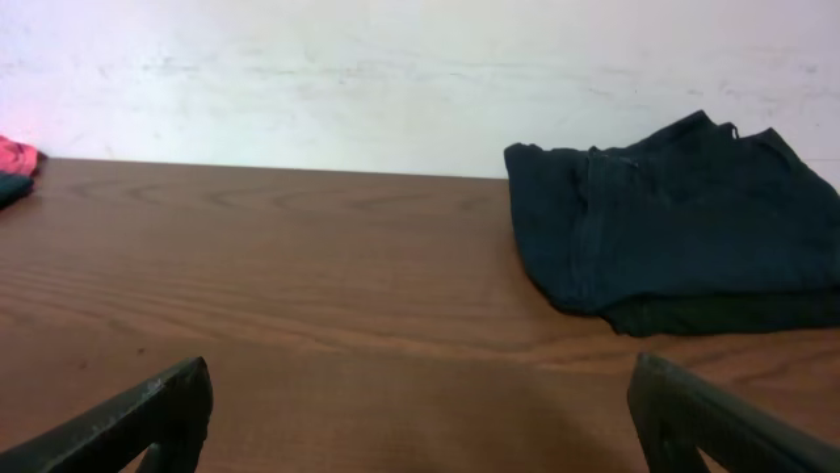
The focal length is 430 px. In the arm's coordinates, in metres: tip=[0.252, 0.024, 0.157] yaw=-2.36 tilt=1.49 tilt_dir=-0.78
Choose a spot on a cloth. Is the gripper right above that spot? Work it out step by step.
Cloth: pixel (687, 214)
Spot straight below the gripper: below the picture
Offset right in the picture ≈ 0.250 m
Offset up in the picture ≈ 0.294 m
Picture right, in the arm's axes = (cos(yaw), sin(yaw)) = (cos(-2.36), sin(-2.36)) = (-0.710, -0.704)
Picture up, in the arm's axes = (-sin(yaw), cos(yaw)) = (0.704, -0.710)
Move = offset right × picture right + offset up × picture up = 0.250 × (-0.710, -0.704) + 0.294 × (0.704, -0.710) = (0.029, -0.385) m
New position = tip + move = (0.252, 0.024) + (0.029, -0.385) = (0.281, -0.361) m
Length of the move = √(0.029² + (-0.385)²) = 0.386 m
Lined up (within 0.02 m)? 0.386 ≥ 0.02, so no
